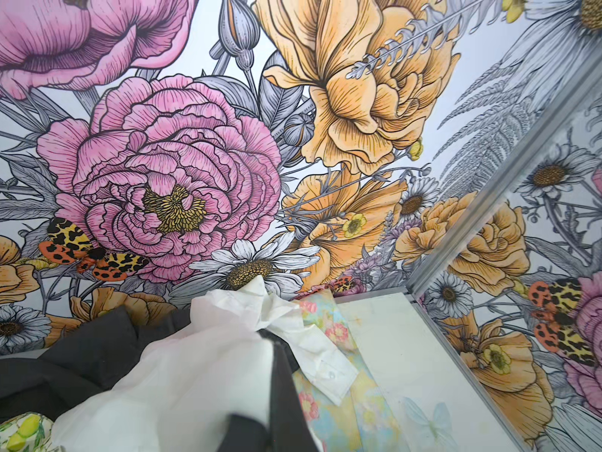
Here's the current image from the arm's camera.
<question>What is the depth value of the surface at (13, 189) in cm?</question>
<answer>27.8 cm</answer>
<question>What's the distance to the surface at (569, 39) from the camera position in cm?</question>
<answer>47.9 cm</answer>
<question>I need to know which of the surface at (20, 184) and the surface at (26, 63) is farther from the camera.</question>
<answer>The surface at (20, 184)</answer>
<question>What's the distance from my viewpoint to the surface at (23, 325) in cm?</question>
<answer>40.9 cm</answer>
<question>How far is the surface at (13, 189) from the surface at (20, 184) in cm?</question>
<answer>1.1 cm</answer>
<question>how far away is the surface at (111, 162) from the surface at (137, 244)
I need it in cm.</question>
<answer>14.5 cm</answer>
